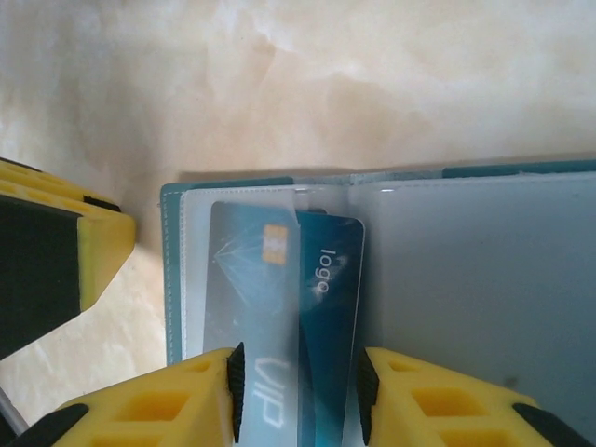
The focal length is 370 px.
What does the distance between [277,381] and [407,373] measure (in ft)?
0.161

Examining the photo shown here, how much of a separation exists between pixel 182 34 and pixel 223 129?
0.146ft

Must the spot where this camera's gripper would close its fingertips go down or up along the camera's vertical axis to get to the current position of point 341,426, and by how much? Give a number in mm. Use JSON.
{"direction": "down", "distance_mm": 19}

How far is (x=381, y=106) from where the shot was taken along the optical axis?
0.325 feet

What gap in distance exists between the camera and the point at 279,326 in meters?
0.109

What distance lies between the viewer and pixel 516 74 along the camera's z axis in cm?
8.2

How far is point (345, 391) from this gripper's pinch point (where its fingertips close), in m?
0.016

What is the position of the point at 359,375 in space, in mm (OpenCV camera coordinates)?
(15, 36, 90)

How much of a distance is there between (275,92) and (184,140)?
45 mm

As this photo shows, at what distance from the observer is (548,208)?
7.8 centimetres

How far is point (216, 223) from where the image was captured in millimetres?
122

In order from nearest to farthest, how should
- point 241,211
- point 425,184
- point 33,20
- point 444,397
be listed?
point 444,397, point 425,184, point 241,211, point 33,20

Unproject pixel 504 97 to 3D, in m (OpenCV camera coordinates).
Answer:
(0.047, -0.030, 0.083)

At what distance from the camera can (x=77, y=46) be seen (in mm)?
182

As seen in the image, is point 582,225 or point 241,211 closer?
point 582,225

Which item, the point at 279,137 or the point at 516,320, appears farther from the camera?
the point at 279,137

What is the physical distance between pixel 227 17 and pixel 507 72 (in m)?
0.093

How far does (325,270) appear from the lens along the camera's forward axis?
0.098 meters

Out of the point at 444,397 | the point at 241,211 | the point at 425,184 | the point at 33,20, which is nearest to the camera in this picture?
the point at 444,397

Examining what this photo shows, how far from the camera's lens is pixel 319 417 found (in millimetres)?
102

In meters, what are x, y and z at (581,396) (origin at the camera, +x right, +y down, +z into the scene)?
(0.059, 0.035, 0.075)

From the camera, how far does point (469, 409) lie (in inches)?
2.56

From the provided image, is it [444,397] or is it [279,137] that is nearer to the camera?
[444,397]

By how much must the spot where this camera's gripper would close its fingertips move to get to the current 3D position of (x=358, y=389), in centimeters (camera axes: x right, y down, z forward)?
(1.5, 0.6, 0.1)

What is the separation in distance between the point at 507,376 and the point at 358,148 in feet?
0.222

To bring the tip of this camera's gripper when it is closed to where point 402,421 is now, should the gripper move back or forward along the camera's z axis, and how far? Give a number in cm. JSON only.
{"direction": "back", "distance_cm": 3.5}

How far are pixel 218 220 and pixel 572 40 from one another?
103 mm
